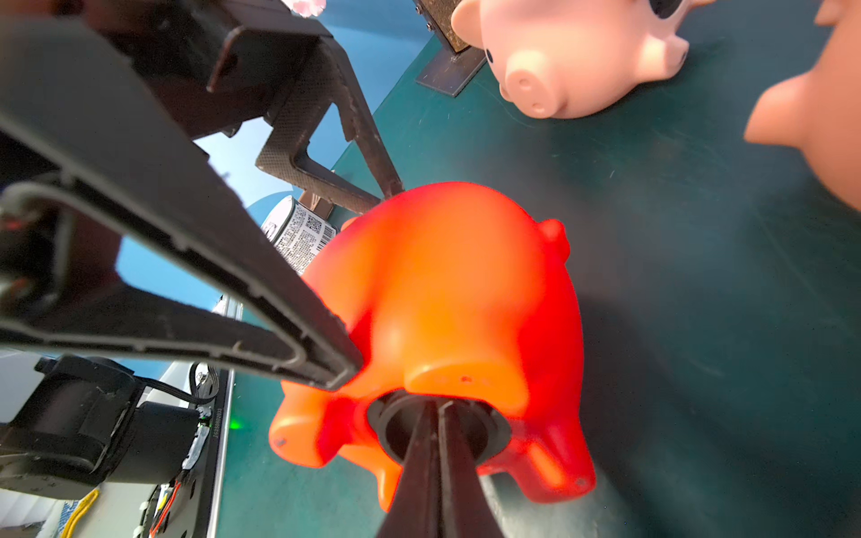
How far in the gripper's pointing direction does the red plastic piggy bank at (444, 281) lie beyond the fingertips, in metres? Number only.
0.009
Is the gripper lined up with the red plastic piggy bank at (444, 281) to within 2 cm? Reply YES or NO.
NO
